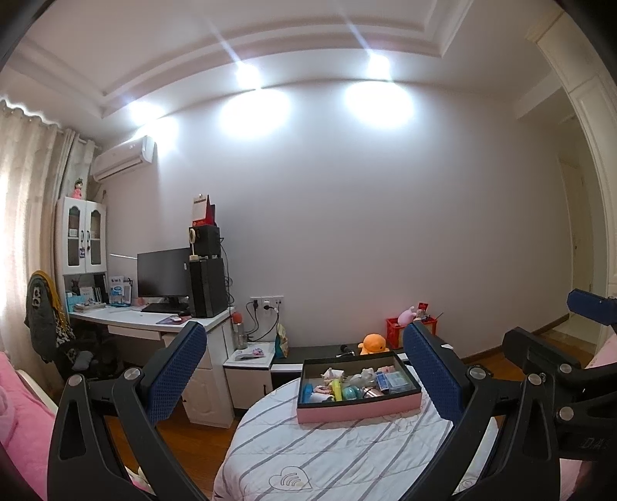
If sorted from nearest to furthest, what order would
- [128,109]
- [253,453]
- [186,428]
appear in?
[253,453] < [186,428] < [128,109]

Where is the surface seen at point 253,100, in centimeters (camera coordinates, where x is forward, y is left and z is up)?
(170.7, 42.5, 132.4)

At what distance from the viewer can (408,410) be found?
403 mm

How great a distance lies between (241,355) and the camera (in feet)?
4.427

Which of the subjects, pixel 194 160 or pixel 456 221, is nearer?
pixel 456 221

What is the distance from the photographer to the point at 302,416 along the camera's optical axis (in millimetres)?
422

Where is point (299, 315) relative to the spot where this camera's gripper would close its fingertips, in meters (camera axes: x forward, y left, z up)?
(1.508, 0.024, -0.400)

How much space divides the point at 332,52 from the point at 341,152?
840 millimetres

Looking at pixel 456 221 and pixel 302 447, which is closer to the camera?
pixel 302 447

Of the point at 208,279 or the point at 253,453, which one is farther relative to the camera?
the point at 208,279

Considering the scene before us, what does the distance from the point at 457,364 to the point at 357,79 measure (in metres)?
2.275

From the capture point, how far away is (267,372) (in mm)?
1257

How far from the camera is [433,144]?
160.3cm

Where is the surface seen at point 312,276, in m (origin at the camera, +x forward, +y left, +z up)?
(1.638, -0.069, -0.154)

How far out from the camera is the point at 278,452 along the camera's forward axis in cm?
32.1

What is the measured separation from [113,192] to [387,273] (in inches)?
103.88

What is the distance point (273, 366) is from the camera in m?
1.327

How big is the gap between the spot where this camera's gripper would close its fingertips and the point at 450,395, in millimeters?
88

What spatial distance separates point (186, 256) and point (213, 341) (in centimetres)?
64.6

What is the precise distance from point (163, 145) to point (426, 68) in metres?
2.461

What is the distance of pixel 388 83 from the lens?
1634 mm

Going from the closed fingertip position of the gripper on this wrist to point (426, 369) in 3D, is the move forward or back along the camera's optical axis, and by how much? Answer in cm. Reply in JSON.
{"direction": "back", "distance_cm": 4.8}

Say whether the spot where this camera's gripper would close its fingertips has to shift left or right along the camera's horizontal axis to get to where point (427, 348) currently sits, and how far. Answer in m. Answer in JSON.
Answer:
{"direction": "right", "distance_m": 0.049}

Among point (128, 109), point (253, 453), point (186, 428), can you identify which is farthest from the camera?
point (128, 109)

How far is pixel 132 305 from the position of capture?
169.4 cm

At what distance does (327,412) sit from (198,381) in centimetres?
105.3

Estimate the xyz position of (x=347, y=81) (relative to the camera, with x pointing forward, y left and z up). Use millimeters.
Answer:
(1657, -395, 1510)
